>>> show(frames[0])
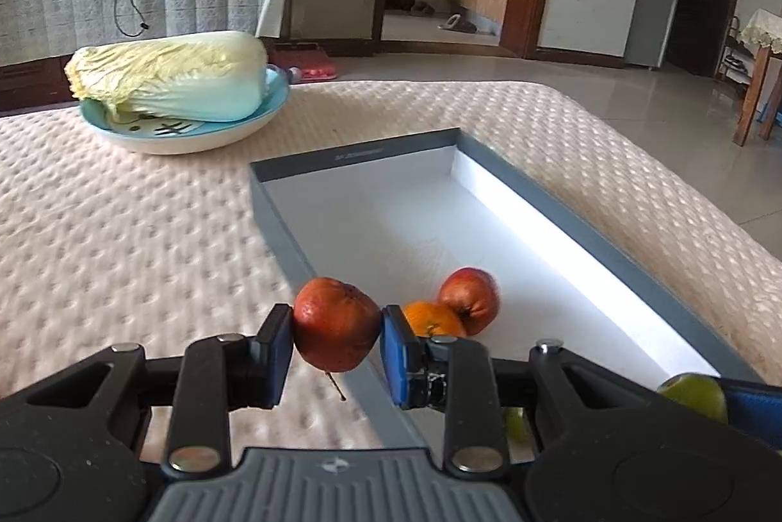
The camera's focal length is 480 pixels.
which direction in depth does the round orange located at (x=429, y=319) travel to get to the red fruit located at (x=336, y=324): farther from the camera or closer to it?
Closer.

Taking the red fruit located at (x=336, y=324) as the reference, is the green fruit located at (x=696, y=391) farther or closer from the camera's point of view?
Closer.

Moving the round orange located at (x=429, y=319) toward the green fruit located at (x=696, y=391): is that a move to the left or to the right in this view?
Right.

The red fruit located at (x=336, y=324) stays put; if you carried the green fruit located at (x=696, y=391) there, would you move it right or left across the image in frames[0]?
Left.

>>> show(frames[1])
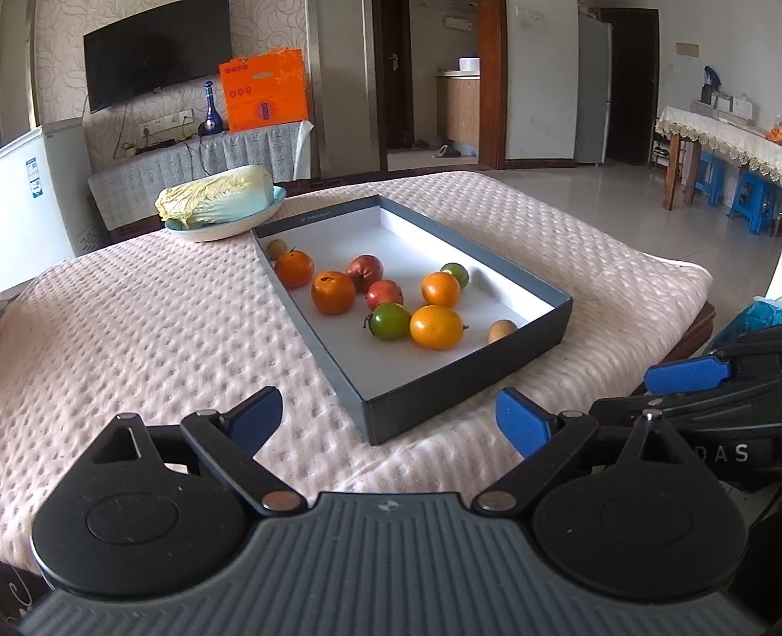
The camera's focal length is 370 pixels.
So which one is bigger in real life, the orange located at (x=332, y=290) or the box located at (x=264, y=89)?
The box.

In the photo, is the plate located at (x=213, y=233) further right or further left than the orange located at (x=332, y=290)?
Left.

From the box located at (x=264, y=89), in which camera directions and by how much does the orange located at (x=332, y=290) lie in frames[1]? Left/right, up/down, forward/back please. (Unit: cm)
55.3 centimeters right, 102.7 centimeters down, 115.3 centimeters back.

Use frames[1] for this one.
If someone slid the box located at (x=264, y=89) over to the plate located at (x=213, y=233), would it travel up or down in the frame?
Down.

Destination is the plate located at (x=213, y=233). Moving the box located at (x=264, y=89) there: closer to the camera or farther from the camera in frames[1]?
Closer.

